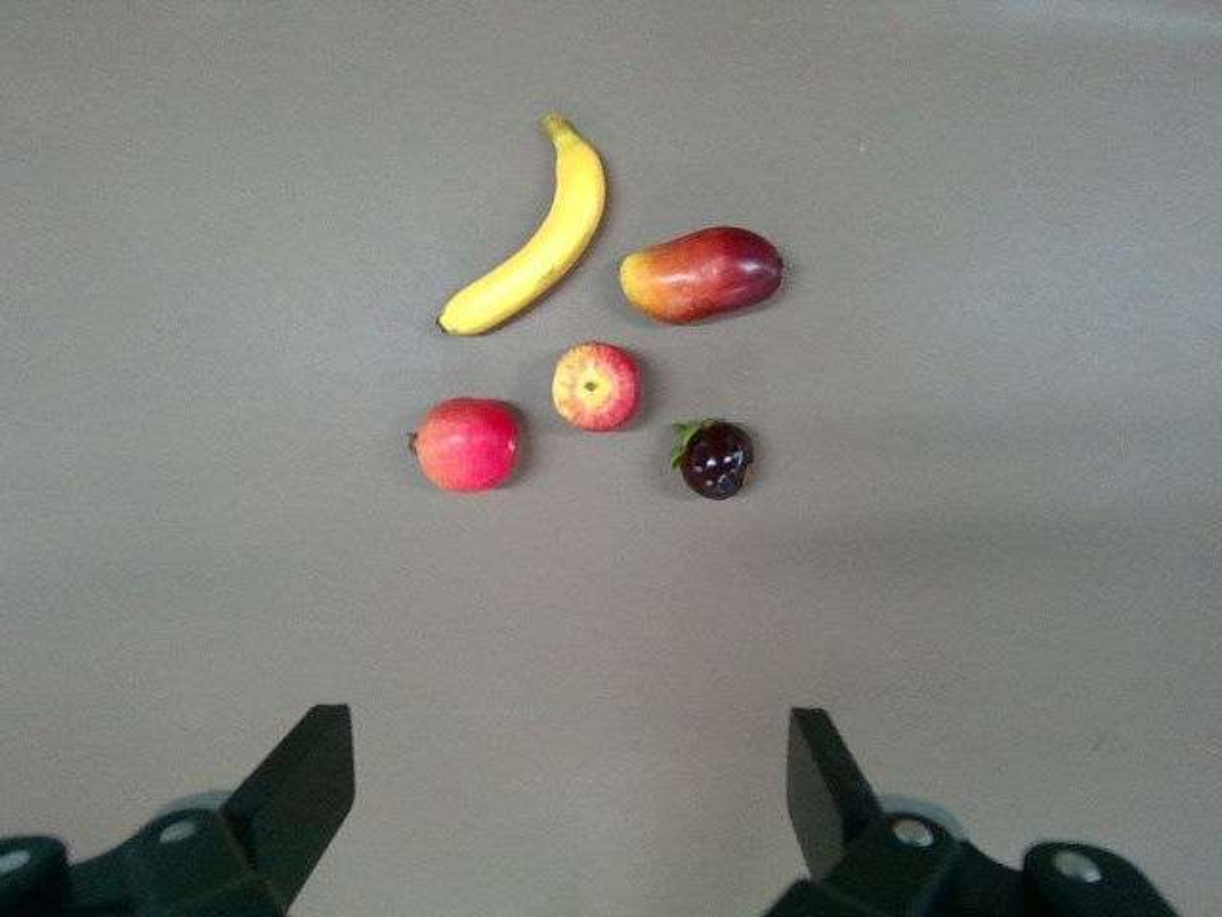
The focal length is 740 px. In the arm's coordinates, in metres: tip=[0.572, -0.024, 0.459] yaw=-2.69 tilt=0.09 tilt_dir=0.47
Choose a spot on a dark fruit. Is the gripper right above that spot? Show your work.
Dark fruit: at (718, 459)
Where the gripper would land: (653, 490)
Gap right in the image ≈ 0.052 m
Gap up in the image ≈ 0.030 m
Image right, in the arm's axes = (cos(yaw), sin(yaw)) = (cos(-2.69), sin(-2.69)) = (-0.900, -0.436)
Image up, in the arm's axes = (-sin(yaw), cos(yaw)) = (0.436, -0.900)
Move = gap right · image right + gap up · image up = 0.052 · (-0.900, -0.436) + 0.030 · (0.436, -0.900) = (-0.034, -0.050) m
New position = tip + move = (0.572, -0.024) + (-0.034, -0.050) = (0.538, -0.074) m
Length of the move = √((-0.034)² + (-0.050)²) = 0.060 m
Lined up (within 0.02 m)? 0.060 ≥ 0.02, so no
